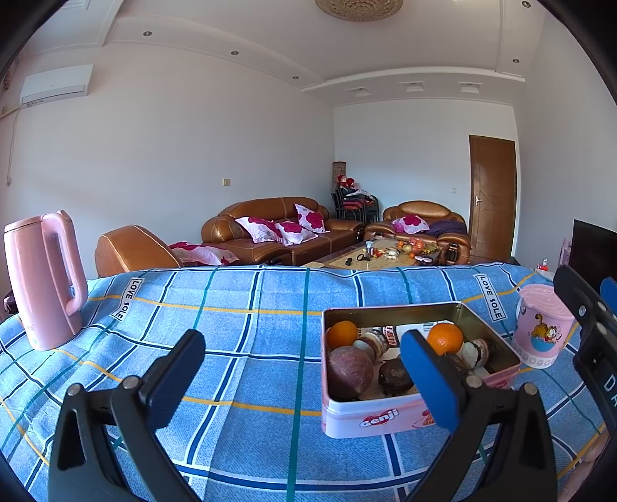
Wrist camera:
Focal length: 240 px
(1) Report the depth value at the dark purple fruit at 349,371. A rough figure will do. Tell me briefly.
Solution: Its depth is about 0.18m.
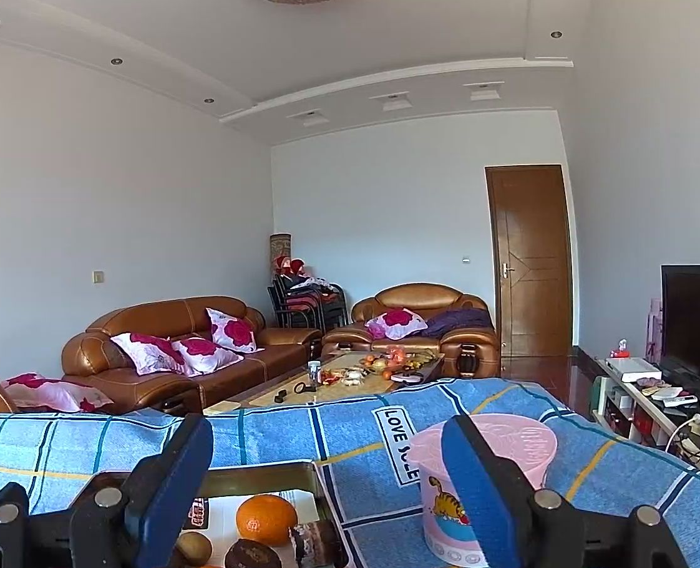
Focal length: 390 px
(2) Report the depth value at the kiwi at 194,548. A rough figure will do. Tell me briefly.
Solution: Its depth is about 0.20m.
